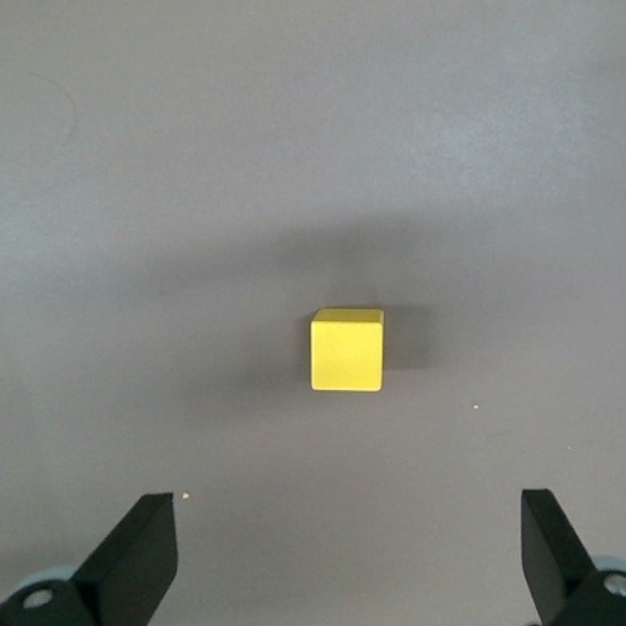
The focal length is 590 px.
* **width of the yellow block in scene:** 0.05 m
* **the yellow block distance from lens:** 0.41 m
